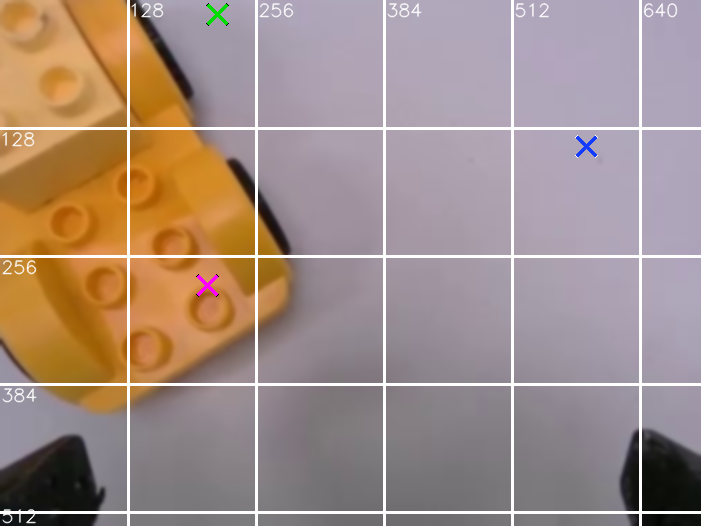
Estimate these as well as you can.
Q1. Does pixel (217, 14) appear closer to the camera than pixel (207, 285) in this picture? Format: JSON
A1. {"value": false}

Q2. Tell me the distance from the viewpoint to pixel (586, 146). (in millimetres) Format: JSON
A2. {"value_mm": 150}

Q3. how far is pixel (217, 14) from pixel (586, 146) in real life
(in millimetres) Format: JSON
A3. {"value_mm": 109}

